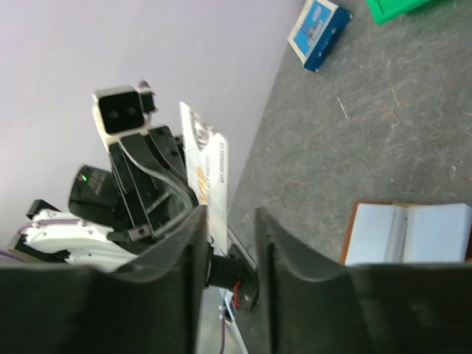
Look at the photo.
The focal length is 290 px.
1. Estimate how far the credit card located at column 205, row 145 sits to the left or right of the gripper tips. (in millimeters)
Left 13 millimeters
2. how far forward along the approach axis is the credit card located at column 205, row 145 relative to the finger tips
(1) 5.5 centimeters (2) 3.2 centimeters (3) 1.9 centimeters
(2)
